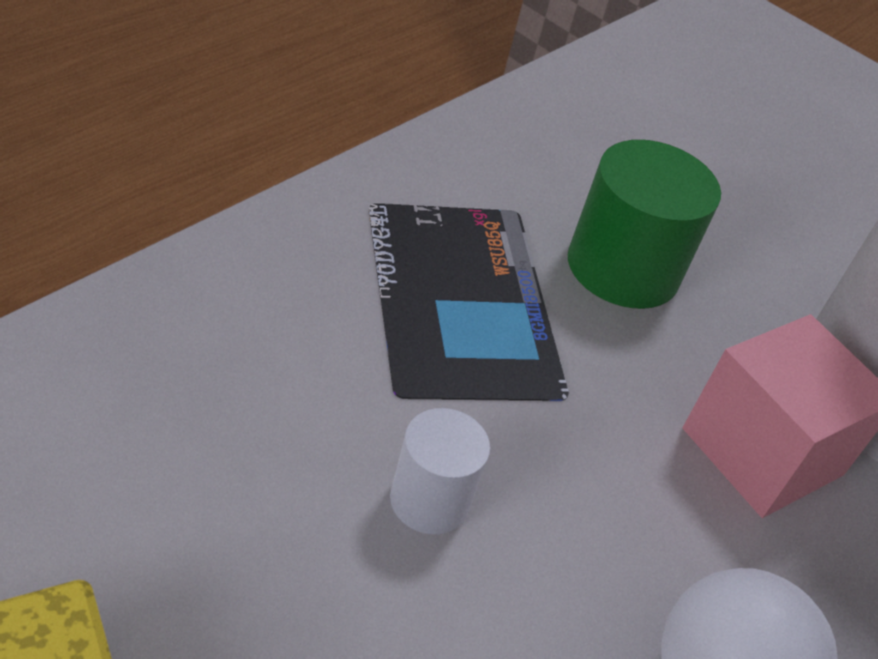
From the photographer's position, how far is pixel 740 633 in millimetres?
239

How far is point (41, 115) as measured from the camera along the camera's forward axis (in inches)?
69.58

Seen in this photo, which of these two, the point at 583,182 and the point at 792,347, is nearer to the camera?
the point at 792,347

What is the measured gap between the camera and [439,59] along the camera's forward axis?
209.4 cm

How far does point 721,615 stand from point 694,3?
1.167 feet

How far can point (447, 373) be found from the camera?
32.5 cm

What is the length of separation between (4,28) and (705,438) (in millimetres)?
1882

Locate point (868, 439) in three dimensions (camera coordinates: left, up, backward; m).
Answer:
(-0.124, -0.032, -0.314)

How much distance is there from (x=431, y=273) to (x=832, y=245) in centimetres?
15.8

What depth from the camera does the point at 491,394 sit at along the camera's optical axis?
0.323 meters

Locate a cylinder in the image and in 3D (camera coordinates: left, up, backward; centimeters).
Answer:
(439, 470), at (0.0, -3.5, -26.9)

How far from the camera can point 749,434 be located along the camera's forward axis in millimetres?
305

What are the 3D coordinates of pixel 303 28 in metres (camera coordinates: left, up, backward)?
(0.258, 0.575, -2.083)

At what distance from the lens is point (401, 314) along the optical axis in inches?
13.35

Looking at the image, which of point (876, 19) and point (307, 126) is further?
point (876, 19)

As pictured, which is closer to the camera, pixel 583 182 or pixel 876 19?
pixel 583 182

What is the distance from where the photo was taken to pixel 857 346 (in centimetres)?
32.7

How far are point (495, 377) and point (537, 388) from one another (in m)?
0.013
